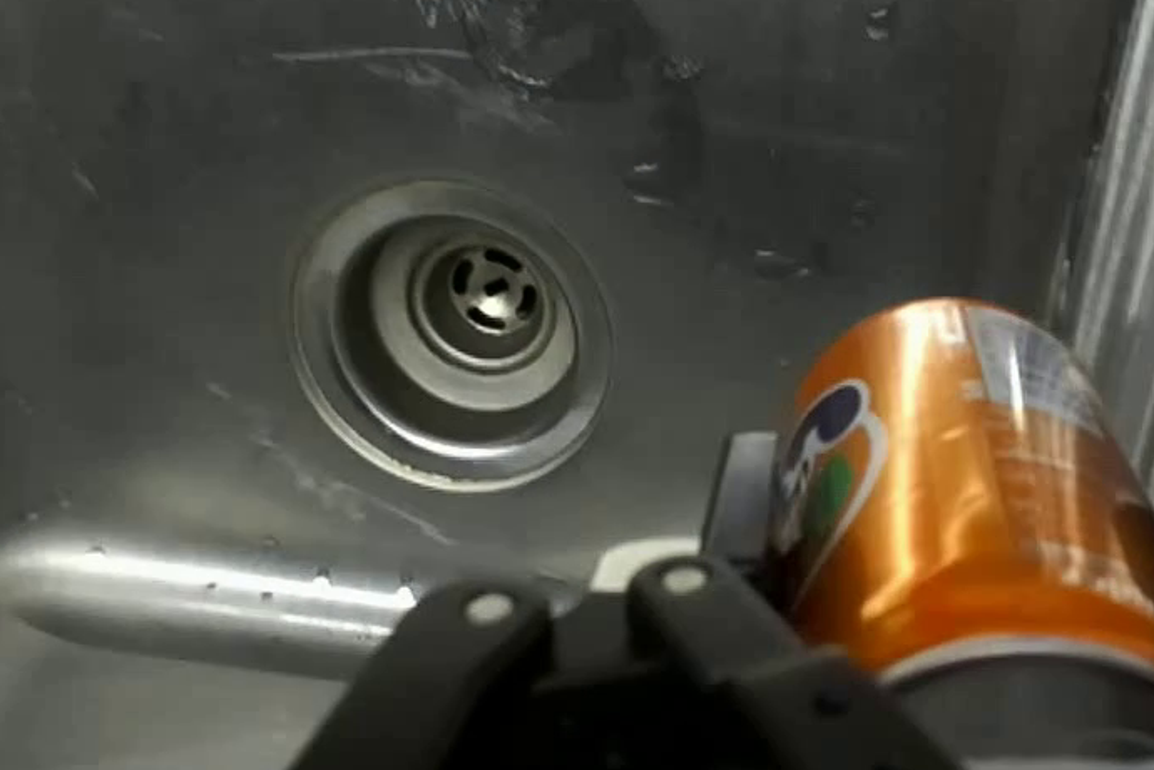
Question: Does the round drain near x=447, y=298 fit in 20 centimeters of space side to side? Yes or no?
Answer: yes

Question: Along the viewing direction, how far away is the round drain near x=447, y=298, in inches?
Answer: The round drain near x=447, y=298 sits about 16.7 inches away.

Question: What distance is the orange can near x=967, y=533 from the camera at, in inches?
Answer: It's 5.4 inches away.

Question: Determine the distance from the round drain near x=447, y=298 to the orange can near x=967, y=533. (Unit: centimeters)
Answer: About 31.8 centimeters, straight-line.

